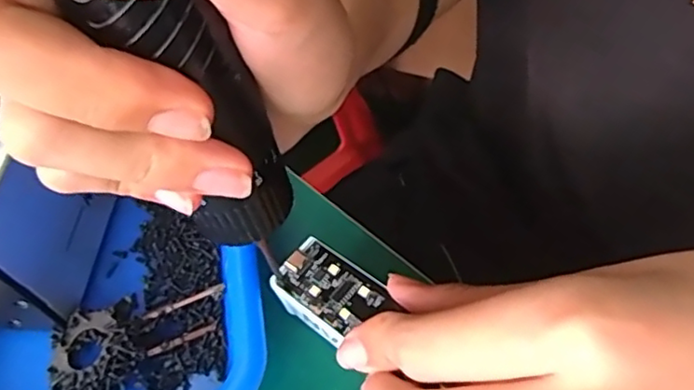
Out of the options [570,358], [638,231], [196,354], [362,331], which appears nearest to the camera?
[570,358]

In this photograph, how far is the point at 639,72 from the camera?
0.282 meters

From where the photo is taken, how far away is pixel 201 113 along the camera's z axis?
0.478 ft

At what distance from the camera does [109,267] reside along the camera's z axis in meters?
0.293

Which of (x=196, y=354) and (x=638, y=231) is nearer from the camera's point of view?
(x=196, y=354)

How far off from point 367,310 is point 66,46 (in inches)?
5.58

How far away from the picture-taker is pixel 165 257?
11.48 inches

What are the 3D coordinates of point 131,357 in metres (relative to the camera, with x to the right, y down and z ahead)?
(-0.085, 0.064, 0.250)

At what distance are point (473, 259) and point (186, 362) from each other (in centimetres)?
23.9

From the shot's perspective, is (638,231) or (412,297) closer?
(412,297)

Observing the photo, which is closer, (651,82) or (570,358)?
(570,358)

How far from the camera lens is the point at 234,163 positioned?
0.161 m

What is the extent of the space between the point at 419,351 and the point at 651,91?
0.182m

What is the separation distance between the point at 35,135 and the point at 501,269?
1.139 feet

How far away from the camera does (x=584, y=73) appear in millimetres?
296

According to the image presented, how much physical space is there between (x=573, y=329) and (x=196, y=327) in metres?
0.167

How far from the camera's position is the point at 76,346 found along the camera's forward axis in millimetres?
263

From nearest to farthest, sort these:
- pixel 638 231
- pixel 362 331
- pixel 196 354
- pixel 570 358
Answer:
1. pixel 570 358
2. pixel 362 331
3. pixel 196 354
4. pixel 638 231

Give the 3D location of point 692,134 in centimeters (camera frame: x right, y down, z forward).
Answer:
(15.4, -2.7, 28.3)

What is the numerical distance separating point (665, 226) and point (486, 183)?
152mm

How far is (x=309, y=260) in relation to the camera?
0.249 metres

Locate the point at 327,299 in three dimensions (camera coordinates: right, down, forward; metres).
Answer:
(-0.007, 0.039, 0.237)

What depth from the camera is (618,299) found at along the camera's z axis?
15.3 centimetres
